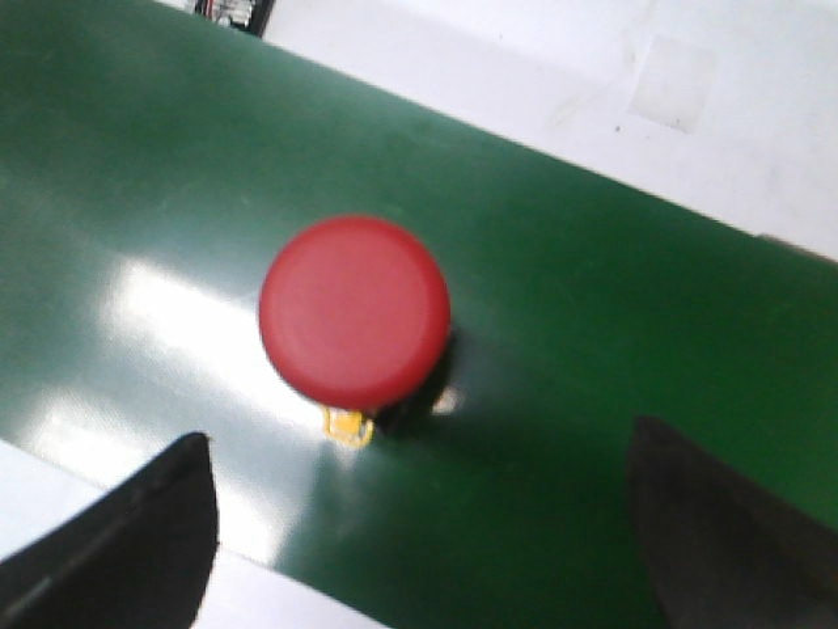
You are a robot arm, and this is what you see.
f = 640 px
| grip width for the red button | 35 mm |
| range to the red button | 117 mm |
